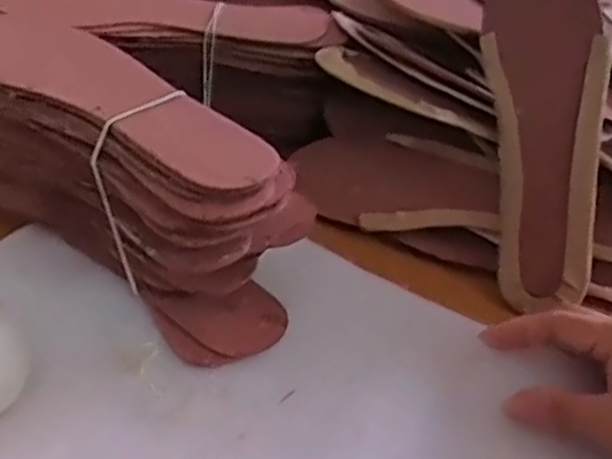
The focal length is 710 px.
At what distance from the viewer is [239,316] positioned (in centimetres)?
40.0

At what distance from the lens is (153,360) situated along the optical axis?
0.370m

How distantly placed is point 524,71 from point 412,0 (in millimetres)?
107

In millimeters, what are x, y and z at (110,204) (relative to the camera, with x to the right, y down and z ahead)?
(-102, -13, 377)

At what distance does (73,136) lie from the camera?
375 mm

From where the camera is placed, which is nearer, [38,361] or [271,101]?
[38,361]

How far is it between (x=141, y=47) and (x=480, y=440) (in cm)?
33.6

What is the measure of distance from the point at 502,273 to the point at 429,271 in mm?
46

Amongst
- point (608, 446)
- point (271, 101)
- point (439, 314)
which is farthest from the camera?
point (271, 101)

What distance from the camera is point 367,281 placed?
17.07 inches

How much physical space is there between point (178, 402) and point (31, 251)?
14.7 centimetres

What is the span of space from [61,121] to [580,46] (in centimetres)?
29.3

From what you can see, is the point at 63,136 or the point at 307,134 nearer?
the point at 63,136

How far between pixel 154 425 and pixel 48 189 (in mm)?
155

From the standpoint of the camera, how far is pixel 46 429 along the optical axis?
0.341 m

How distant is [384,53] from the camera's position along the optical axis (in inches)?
18.91

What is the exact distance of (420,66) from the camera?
18.46 inches

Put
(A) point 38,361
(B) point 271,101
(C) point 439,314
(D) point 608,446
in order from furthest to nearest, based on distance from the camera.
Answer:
(B) point 271,101 > (C) point 439,314 > (A) point 38,361 > (D) point 608,446

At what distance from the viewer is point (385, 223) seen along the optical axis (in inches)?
18.28

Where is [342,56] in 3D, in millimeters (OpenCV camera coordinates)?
(25, -118, 482)

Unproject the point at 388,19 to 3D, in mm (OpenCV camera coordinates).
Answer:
(57, -145, 487)

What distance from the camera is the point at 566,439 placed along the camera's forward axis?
1.120ft

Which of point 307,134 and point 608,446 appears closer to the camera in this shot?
point 608,446
